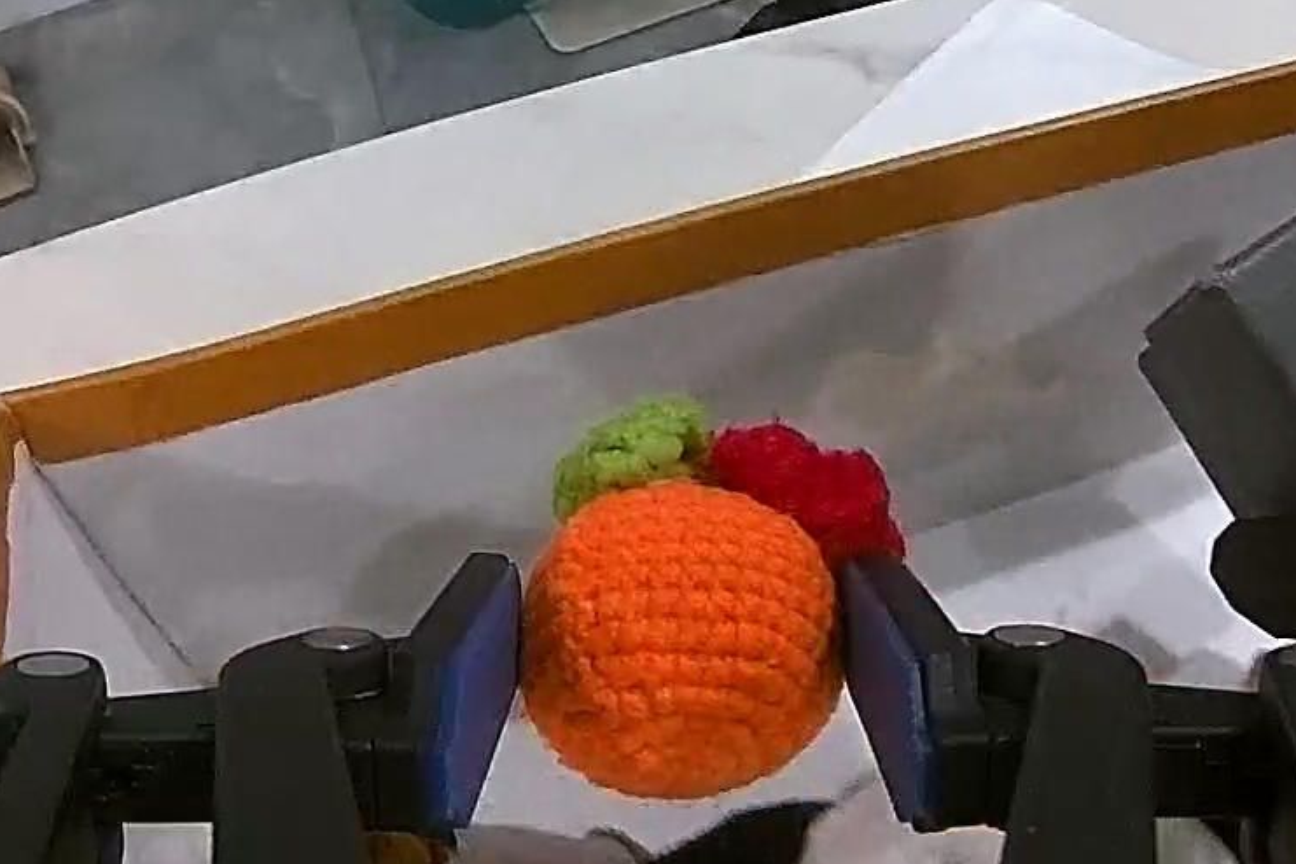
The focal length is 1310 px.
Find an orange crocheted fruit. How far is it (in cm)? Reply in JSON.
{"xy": [675, 660], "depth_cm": 12.0}
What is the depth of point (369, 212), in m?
0.340
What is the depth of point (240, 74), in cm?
144.0
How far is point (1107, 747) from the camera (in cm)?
8.1
